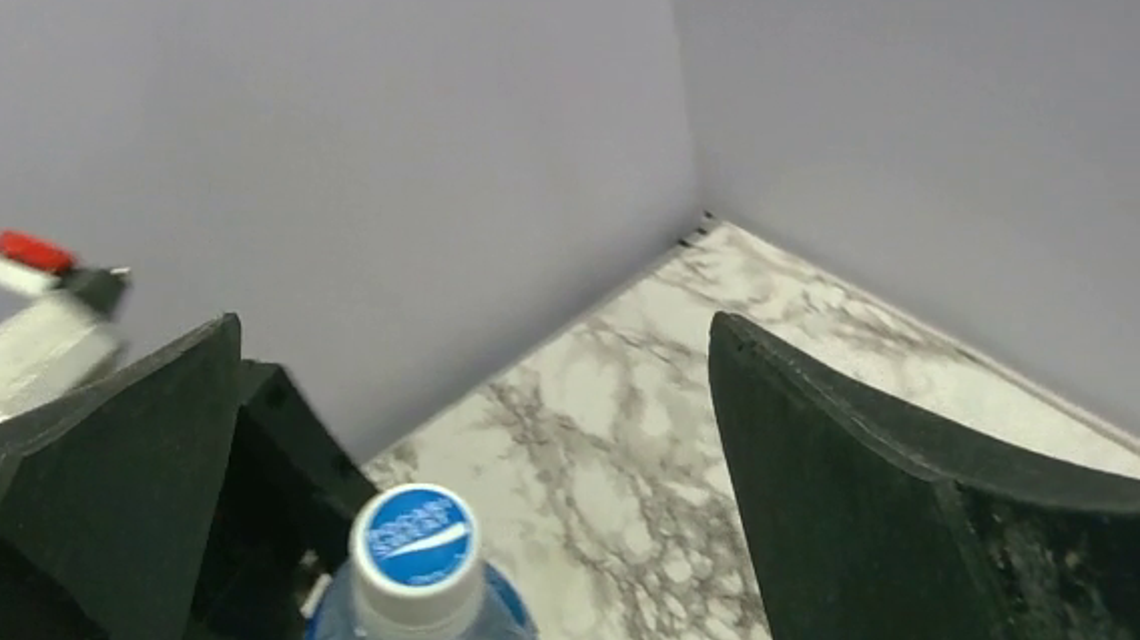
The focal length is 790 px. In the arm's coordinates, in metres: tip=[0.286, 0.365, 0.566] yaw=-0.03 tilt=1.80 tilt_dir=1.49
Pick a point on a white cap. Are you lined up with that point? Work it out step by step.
White cap: pixel (414, 536)
Spot straight below the gripper: below the image
Error right in the image: about -0.029 m
Error up in the image: about -0.004 m
Image right, in the arm's axes = (cos(yaw), sin(yaw)) = (cos(-0.03), sin(-0.03)) = (1.000, -0.030)
Image up, in the arm's axes = (-sin(yaw), cos(yaw)) = (0.030, 1.000)
Move = error right * image right + error up * image up = -0.029 * (1.000, -0.030) + (-0.004) * (0.030, 1.000) = (-0.029, -0.003) m
Target = tip + move = (0.286, 0.365) + (-0.029, -0.003) = (0.257, 0.362) m
Length of the move = sqrt((-0.029)^2 + (-0.003)^2) = 0.029 m
Lined up (within 0.02 m)? 0.029 >= 0.02, so no
